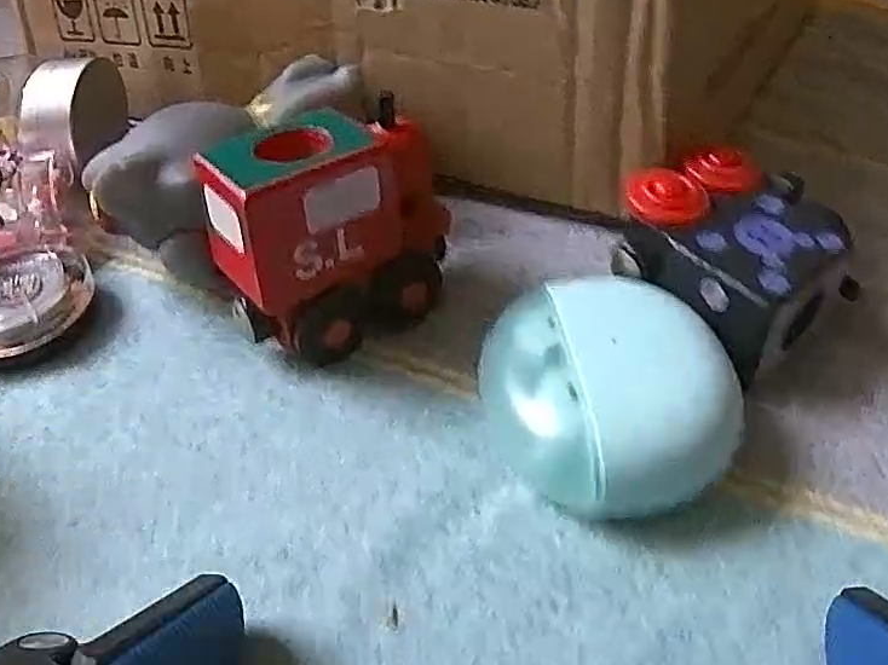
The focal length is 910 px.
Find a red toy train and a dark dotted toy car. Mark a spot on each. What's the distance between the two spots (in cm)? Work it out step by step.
Red toy train: pixel (328, 220), depth: about 18.2 cm
Dark dotted toy car: pixel (732, 237), depth: about 19.5 cm
Offset across the image: about 8.7 cm
Depth offset = 19.5 - 18.2 = 1.3 cm
Total distance = sqrt(offset across the image^2 + depth offset^2) = sqrt(8.7^2 + 1.3^2) = 8.8 cm
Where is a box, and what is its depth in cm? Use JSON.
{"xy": [557, 63], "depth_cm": 21.3}
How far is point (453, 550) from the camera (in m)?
0.166
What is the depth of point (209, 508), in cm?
17.1
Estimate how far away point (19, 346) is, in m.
0.198
